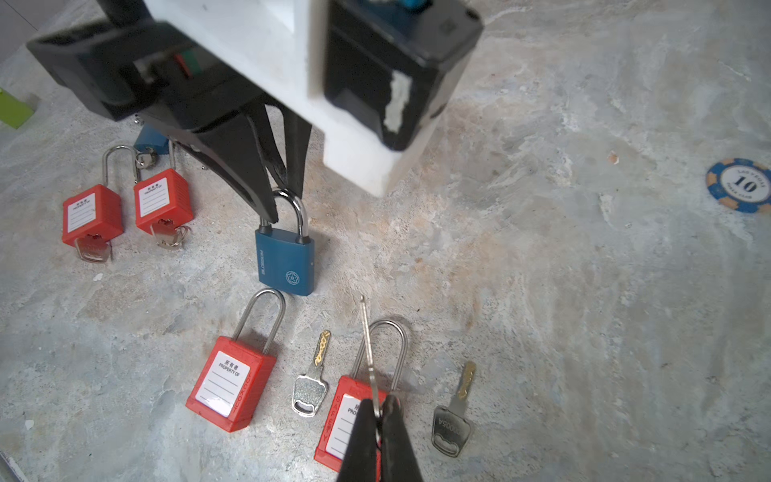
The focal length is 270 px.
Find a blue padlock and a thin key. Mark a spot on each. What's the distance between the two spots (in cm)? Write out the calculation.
Blue padlock: at (286, 261), depth ≈ 19.5 cm
Thin key: at (367, 334), depth ≈ 18.4 cm
Difference in the image plane ≈ 7.5 cm
Depth difference = 19.5 − 18.4 = 1.1 cm
Distance = √(difference in the image plane² + depth difference²) = √(7.5² + 1.1²) = 7.6 cm
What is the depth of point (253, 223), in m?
0.240
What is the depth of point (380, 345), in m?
0.189
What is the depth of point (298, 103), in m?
0.082
